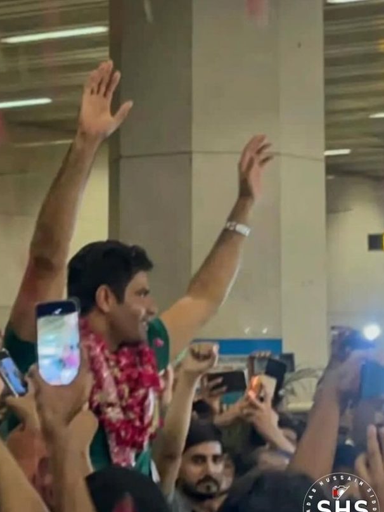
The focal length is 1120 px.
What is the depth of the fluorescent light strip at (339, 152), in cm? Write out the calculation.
Edges: (323, 153), (351, 151)
Actual size: about 37.6 cm
Apparent size = sqrt((351 - 323)^2 + (153 - 151)^2) = 28 px
Depth = focal length * actual size / apparent size = 1120 * 37.6 / 28 = 1504.0 cm
